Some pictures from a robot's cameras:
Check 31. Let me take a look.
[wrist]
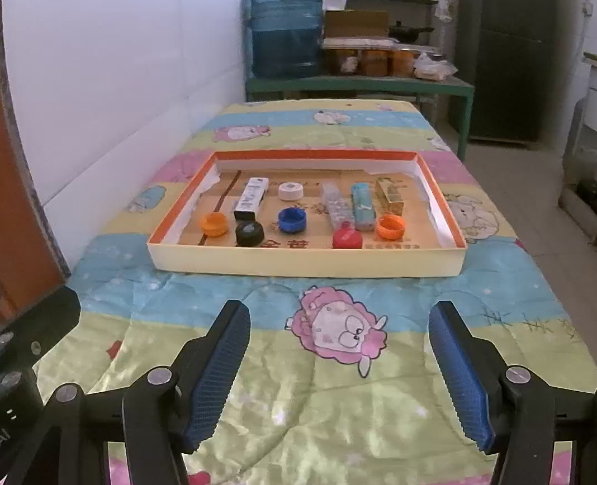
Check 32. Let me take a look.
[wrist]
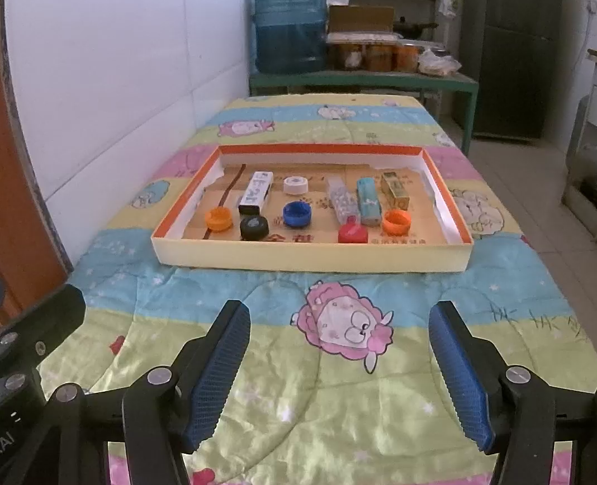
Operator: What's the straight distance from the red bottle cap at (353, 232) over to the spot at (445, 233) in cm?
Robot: 10.2 cm.
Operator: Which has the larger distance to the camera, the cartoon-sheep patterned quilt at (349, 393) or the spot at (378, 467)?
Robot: The cartoon-sheep patterned quilt at (349, 393).
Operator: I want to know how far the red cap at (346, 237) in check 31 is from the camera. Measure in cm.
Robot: 33.3 cm.
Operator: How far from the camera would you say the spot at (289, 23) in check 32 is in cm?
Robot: 100.3 cm.
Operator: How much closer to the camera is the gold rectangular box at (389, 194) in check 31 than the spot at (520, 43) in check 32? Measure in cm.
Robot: 114.0 cm.
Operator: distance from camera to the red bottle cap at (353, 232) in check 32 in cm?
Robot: 33.1 cm.
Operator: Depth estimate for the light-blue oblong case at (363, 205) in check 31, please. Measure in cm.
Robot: 37.7 cm.
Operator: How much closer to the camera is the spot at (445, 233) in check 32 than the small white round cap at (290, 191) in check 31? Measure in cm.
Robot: 6.7 cm.
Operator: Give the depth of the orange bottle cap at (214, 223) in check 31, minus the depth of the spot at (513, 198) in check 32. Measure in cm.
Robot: -99.6 cm.
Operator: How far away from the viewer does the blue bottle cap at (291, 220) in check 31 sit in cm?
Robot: 37.2 cm.
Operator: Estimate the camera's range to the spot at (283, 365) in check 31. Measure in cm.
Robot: 23.7 cm.
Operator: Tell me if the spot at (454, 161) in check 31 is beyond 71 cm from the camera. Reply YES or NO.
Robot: NO.
